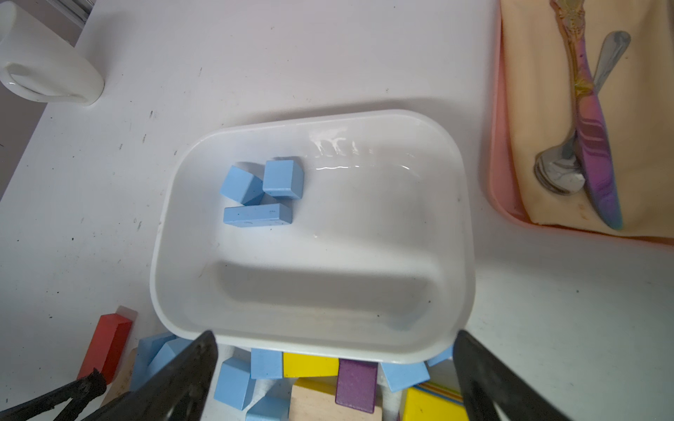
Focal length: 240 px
Input: sideways offset the blue cube at (235, 386) vs gripper
Roughly is fine.
Output: 9cm left
Input: What is the Euclidean distance from the gripper fingertips to the purple block at (356, 378)? Roughly is fine.
Output: 11cm
Input: Which is closer to the gripper's jaws: the white tray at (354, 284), or the long blue building block at (263, 215)?
Output: the white tray
Input: how far in front of the tool tip is the blue cube at (235, 386), along the approach
Roughly is fine.
Output: 6cm
